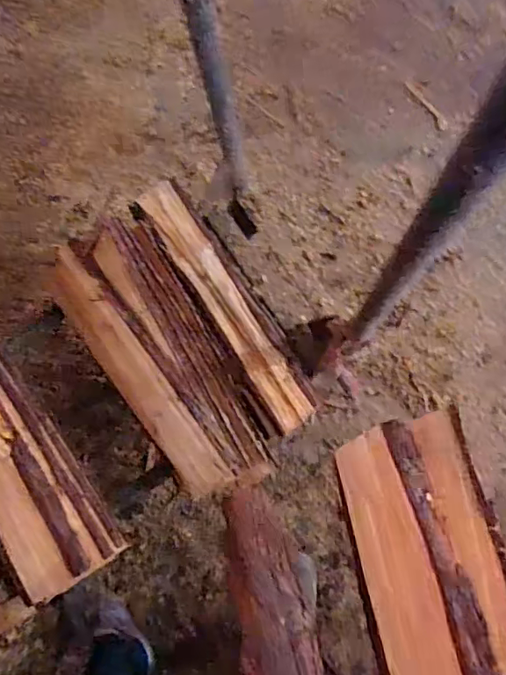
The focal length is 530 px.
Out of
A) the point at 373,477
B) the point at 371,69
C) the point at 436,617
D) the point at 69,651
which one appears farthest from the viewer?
the point at 371,69

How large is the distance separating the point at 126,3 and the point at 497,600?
53.74 inches

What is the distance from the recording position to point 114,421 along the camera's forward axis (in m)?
1.17

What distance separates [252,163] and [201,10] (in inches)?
15.05

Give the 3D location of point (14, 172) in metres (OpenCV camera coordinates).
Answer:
(-0.566, -0.391, 1.256)

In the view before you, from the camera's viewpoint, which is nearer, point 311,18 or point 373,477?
point 373,477

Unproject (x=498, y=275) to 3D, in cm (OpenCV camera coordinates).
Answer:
(52.7, -13.3, 113.5)

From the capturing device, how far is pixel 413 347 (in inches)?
44.34

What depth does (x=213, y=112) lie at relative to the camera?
120.6cm

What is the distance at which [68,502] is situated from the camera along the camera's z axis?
0.86m

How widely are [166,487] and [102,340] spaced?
360mm

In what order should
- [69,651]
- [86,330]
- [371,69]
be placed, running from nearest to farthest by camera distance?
[86,330] < [69,651] < [371,69]

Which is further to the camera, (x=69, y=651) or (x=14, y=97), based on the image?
(x=14, y=97)

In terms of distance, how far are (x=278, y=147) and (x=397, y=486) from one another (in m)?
0.88

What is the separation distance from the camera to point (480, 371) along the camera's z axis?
1.12 metres

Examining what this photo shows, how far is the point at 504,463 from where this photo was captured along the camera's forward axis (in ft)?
3.58

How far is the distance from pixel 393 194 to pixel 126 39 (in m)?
0.72

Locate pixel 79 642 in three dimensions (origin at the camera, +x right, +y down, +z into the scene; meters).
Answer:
(-0.355, 0.624, 1.082)

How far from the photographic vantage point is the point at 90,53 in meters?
1.25

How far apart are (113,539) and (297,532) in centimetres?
39.2

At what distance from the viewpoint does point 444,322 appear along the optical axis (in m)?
1.13

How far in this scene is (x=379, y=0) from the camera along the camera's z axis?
1.20 metres
